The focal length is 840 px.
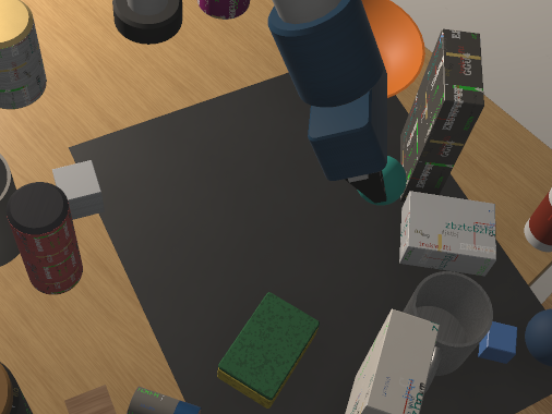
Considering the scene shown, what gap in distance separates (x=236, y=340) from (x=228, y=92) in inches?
12.65

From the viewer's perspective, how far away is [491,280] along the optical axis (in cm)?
89.2

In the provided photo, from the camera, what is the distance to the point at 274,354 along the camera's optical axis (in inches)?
31.24

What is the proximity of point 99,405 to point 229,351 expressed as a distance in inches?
4.98

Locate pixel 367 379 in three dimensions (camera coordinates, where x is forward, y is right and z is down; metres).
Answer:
(0.696, 0.075, 0.142)

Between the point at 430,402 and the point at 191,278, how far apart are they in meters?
0.266

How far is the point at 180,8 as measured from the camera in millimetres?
1000

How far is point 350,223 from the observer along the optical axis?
0.910 meters

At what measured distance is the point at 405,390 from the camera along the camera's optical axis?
2.124 feet

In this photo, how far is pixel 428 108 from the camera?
0.840 m

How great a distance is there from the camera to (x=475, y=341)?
76.9 centimetres

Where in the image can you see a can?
[3, 51]

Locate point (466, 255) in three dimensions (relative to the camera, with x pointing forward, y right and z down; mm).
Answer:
(860, 194, 49)

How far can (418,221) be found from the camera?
87.4 cm
